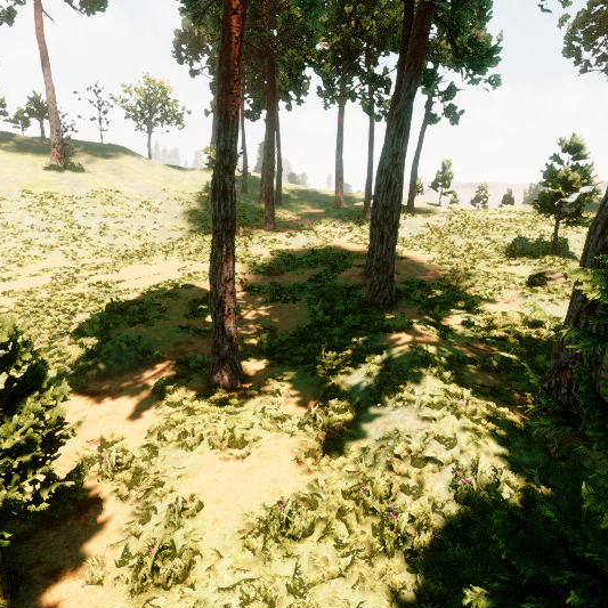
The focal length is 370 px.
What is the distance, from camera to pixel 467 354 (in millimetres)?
9556

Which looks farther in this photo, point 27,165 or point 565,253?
point 27,165

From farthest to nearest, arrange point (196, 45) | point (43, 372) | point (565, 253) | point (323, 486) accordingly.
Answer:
point (196, 45)
point (565, 253)
point (323, 486)
point (43, 372)

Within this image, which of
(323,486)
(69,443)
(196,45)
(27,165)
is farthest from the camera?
(196,45)

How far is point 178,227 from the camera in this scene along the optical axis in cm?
3156

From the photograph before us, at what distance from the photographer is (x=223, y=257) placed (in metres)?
8.40

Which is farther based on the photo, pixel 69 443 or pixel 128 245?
pixel 128 245

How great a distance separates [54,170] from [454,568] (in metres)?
46.1

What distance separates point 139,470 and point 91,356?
4.64m

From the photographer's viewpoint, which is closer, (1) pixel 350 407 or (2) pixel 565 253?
(1) pixel 350 407

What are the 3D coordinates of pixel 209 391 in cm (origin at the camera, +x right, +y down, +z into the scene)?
(-221, 206, 887)

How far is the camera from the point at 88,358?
1005 cm

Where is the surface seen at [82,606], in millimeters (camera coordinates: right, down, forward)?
(-2631, 3607, 4665)

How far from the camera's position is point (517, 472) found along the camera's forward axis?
17.3ft

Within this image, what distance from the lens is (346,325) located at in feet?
39.0

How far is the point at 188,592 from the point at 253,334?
8297 mm

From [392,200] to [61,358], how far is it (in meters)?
11.1

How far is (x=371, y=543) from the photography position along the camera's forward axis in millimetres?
4831

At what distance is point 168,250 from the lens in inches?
989

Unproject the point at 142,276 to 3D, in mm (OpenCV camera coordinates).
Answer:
(-8653, -1517, 20157)

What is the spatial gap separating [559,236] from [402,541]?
23859 mm

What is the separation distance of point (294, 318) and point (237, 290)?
13.9 feet

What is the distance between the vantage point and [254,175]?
2255 inches
